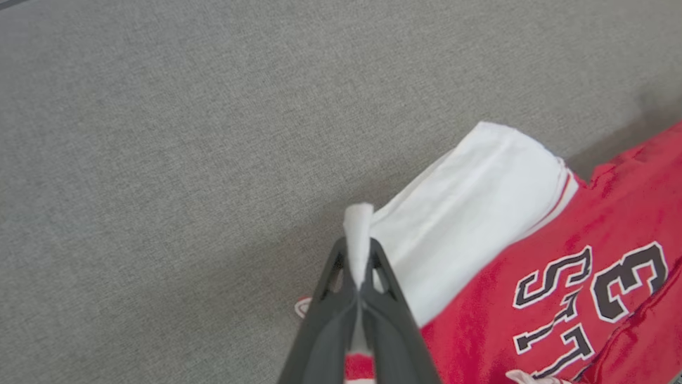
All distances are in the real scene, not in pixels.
The distance from point (x=290, y=77) to point (x=256, y=77) is 2.2 centimeters.
From the viewpoint of this photo, point (x=570, y=238) is 23.6 centimeters away.
The depth of point (x=137, y=80) is 21.9 centimeters.
Point (x=290, y=77) appears at a camera distance of 22.9 centimeters.
Relative to the camera, point (x=256, y=77) sits at a depth of 22.7 centimeters.
The photo places point (x=17, y=35) at a depth of 21.9 centimeters.
